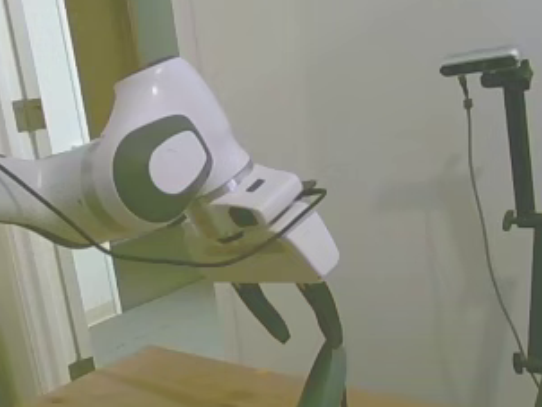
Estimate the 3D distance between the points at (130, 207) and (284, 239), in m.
0.153
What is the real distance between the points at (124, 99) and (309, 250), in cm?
22.1
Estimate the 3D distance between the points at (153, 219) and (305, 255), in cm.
15.2
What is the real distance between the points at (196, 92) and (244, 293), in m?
0.248
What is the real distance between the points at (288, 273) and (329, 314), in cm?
7.3
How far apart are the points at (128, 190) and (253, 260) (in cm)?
18.9
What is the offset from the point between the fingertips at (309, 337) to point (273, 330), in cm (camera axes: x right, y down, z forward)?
-4.1, -0.6, 1.9
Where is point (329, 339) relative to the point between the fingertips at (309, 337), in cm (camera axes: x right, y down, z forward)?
1.8, -0.3, -4.6
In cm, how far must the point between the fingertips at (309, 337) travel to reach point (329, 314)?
6.5
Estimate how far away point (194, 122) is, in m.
0.660
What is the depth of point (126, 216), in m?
0.612
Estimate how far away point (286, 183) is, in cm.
67.7
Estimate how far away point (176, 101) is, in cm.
65.0
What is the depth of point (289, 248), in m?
0.684
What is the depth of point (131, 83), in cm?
64.5
